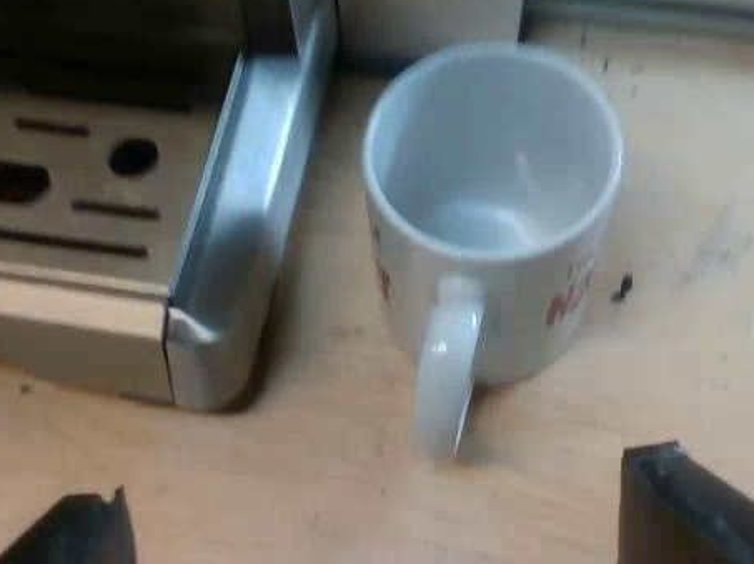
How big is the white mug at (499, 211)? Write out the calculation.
Real span ≈ 12.2 cm
Opposite edges: (477, 43), (522, 376)
Span in pixels = sqrt((522 - 477)^2 + (376 - 43)^2) = 336 px
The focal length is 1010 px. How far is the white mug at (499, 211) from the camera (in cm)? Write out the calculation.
Distance from the camera = focal length * real span / span in pixels = 1010 * 12.2 / 336 = 36.7 cm
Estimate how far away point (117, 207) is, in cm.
36.5
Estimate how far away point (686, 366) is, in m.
0.38
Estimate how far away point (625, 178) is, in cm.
42.3
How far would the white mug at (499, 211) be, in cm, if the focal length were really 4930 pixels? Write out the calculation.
Distance from the camera = focal length * real span / span in pixels = 4930 * 12.2 / 336 = 179.0 cm
